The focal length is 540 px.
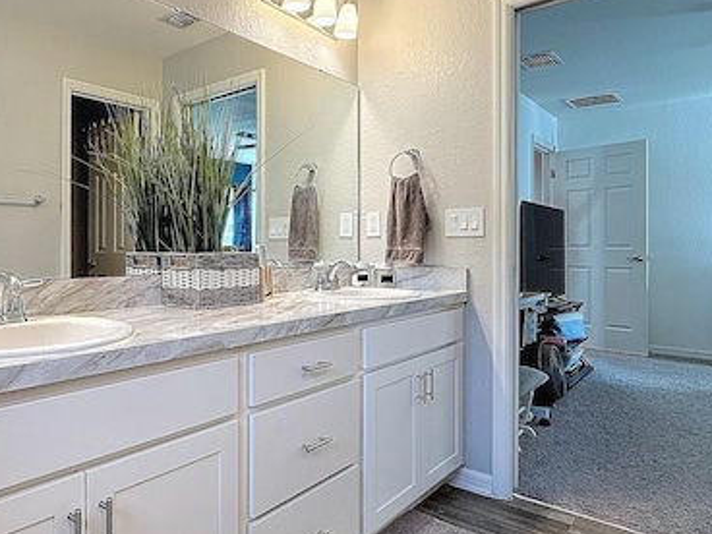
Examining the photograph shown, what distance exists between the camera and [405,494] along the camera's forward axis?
188 centimetres

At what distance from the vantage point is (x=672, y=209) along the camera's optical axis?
554 cm

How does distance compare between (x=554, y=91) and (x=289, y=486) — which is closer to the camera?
(x=289, y=486)

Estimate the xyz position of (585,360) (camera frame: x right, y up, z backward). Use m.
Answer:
(1.84, -0.78, -4.94)

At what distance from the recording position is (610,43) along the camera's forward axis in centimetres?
391

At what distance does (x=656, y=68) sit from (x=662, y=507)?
341 centimetres

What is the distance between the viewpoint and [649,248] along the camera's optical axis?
5.56 m

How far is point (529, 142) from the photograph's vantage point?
4948mm

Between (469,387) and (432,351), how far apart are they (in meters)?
0.38

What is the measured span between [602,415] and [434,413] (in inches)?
73.0

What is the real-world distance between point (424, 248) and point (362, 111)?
0.73 metres

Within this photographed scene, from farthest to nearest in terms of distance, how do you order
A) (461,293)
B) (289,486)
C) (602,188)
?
(602,188) > (461,293) > (289,486)

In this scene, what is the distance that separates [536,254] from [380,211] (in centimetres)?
166

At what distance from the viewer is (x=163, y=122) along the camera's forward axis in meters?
1.60

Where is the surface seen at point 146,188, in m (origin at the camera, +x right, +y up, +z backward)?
(-0.64, 0.24, -1.55)

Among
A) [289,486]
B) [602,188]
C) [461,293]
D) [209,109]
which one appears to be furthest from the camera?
[602,188]

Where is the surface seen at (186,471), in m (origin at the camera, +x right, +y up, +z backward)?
(-0.35, -0.42, -1.05)

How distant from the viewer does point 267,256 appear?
2.18 m

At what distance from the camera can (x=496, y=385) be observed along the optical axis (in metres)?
2.28

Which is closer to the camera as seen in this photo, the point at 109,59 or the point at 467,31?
the point at 109,59

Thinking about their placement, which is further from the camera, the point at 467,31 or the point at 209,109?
the point at 467,31

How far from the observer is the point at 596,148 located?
557 centimetres

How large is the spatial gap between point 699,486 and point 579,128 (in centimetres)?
418
